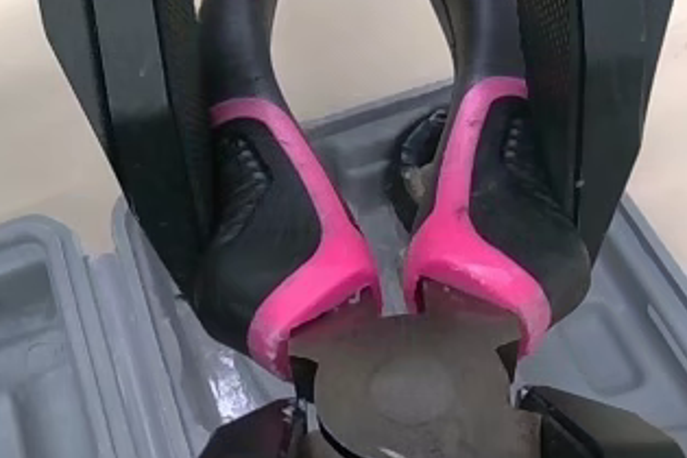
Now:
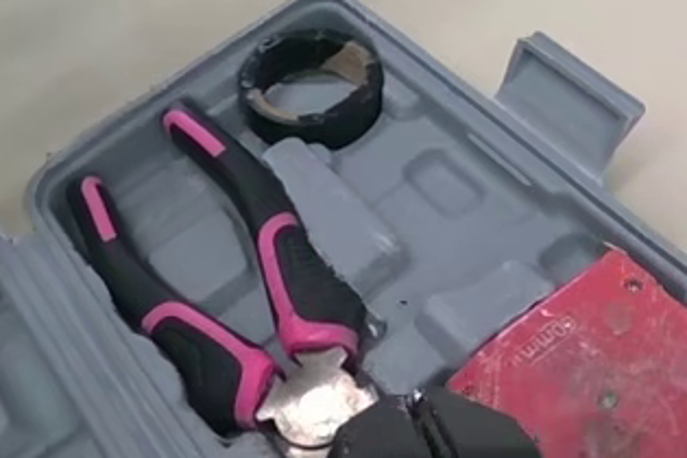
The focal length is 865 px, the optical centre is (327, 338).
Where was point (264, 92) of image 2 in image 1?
[419, 165]
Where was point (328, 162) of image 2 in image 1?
hidden
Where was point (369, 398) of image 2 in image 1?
out of view
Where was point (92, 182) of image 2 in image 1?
hidden
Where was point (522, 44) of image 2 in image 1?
out of view
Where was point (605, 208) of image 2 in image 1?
out of view
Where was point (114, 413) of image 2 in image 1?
out of view
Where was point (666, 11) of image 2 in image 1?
out of view
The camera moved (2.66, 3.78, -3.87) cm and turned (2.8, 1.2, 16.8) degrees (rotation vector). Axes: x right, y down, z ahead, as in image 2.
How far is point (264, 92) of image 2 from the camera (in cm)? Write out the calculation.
In image 1: (419, 165)
Lens distortion: small
Without the rotation = (419, 165) rotated by (-2.8, -1.2, -16.8) degrees = (353, 192)
Disparity in y = 192 - 92 = 100 px
Pixels from centre = 192 - 338 = -146 px
Depth = (focal length × move down - pixels from centre × move ahead) / disparity = (865 × 3.78 - (-146) × (-3.87)) / 100 = (3269.7 - 565.02) / 100 = 2704.68 / 100 = 27.0 cm
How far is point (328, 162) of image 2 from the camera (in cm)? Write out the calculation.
In image 1: hidden, so can't triangulate
Depth ≈ 24.9 cm
